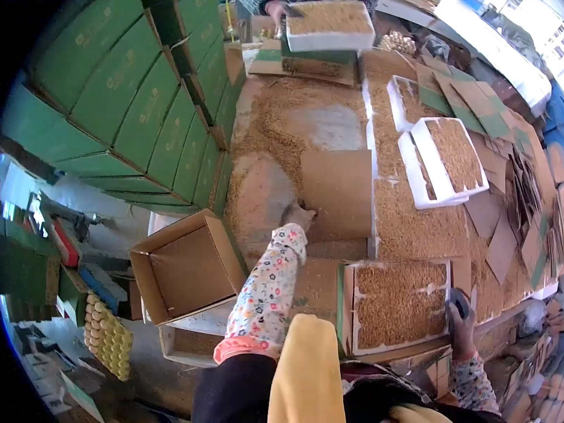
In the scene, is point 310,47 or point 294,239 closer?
point 294,239

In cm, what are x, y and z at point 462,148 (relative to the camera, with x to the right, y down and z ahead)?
(49.2, -18.5, 42.9)

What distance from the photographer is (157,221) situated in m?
0.636

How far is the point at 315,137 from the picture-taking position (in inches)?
26.97

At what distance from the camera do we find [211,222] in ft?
1.680

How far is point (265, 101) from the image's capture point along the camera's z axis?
731 mm

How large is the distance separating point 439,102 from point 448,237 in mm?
484

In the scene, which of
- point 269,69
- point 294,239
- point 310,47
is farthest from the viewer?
point 269,69

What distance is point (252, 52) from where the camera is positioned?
81.9 centimetres

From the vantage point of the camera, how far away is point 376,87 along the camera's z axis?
673 millimetres

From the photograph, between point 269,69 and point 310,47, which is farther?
point 269,69

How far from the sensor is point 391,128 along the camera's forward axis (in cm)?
61.8

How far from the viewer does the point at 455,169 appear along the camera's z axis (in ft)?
1.369

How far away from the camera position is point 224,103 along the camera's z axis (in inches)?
21.97

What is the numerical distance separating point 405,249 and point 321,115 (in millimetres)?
532

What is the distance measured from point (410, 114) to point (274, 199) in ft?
1.683

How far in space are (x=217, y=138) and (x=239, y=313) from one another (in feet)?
1.447

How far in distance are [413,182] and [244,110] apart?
62.4cm

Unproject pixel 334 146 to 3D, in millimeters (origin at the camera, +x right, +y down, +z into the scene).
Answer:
(168, -215, 672)

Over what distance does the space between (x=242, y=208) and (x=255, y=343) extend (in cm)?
44.7

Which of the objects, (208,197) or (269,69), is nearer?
(208,197)

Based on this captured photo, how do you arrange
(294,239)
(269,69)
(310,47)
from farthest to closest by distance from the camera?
(269,69) > (310,47) > (294,239)

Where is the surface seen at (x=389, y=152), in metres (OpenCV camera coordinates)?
(0.328, -0.188, 0.593)
